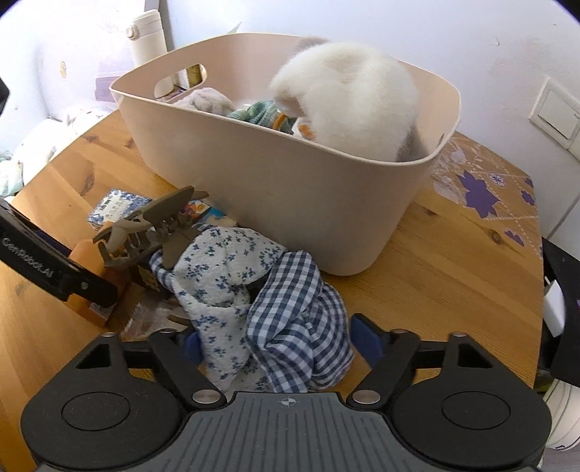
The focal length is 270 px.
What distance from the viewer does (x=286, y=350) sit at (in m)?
0.108

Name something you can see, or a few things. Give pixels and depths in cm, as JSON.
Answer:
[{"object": "beige tub", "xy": [325, 202], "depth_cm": 13.1}, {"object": "fluffy white plush", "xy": [347, 97], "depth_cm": 10.6}]

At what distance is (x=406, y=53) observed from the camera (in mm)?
298

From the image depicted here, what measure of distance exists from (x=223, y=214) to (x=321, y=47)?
0.144 meters

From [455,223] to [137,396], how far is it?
0.931ft

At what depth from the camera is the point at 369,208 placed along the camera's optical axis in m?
0.124

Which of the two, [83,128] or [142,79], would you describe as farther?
[83,128]

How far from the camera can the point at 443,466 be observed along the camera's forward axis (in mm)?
33

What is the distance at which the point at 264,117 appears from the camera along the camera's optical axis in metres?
0.183

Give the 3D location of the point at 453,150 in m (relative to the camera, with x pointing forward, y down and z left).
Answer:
(0.308, -0.147, -0.232)

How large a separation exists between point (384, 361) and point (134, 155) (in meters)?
0.363

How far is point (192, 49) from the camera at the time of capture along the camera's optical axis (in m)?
0.241

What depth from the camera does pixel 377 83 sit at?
0.343 ft

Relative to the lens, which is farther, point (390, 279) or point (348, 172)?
point (390, 279)

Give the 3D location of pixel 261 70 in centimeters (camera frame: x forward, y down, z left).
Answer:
(28.9, -23.7, 3.3)

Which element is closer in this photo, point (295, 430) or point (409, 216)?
point (295, 430)

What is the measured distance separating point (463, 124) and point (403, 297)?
335 millimetres

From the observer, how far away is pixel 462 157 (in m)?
0.302
